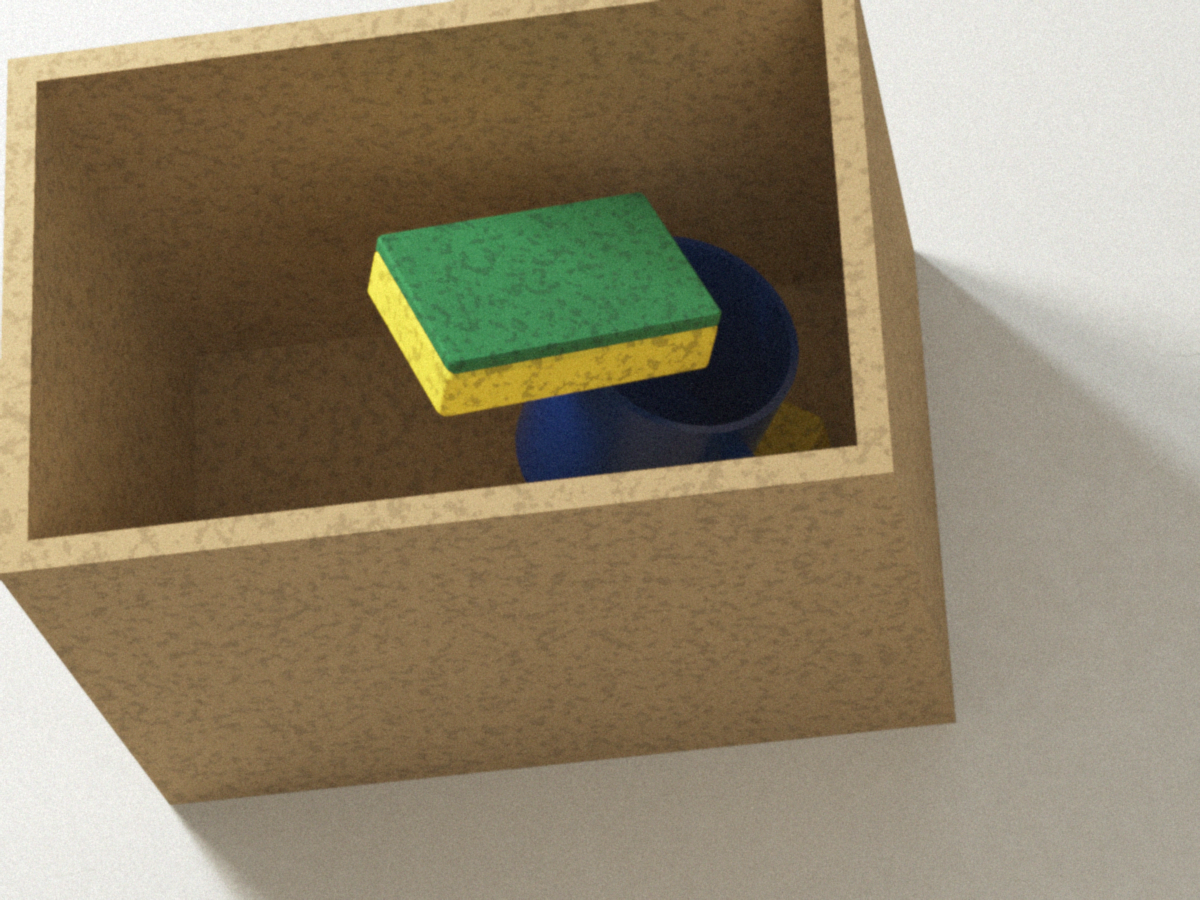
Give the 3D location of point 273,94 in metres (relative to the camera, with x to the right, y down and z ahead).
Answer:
(-0.116, -0.126, 1.454)

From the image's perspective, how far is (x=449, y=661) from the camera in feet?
4.73

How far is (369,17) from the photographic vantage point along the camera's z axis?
1427mm

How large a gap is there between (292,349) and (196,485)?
0.222 feet

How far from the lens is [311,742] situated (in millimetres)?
1503

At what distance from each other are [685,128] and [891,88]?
171mm

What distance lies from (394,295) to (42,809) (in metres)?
0.29

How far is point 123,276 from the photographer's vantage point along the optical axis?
1532mm

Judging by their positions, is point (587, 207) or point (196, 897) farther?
point (196, 897)

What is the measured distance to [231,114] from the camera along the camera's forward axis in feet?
4.81

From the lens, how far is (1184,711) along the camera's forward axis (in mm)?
1500

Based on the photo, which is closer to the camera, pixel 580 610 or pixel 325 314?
pixel 580 610

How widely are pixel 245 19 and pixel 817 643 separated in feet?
1.39

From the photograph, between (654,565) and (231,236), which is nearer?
(654,565)

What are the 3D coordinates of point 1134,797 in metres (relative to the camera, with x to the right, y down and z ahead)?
(0.195, 0.127, 1.489)

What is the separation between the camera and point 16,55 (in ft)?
5.62

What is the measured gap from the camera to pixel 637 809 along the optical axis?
1.52m
